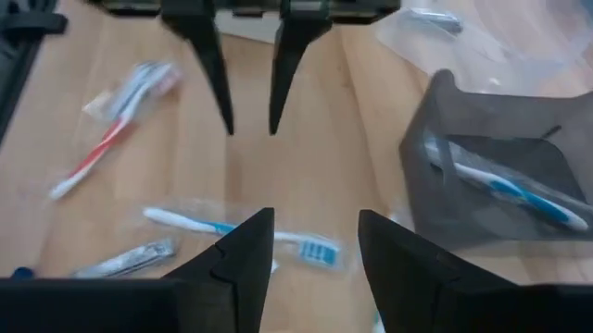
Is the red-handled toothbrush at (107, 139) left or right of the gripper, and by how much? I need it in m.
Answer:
0.178m to the left
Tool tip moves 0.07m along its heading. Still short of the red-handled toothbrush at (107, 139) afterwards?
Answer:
yes
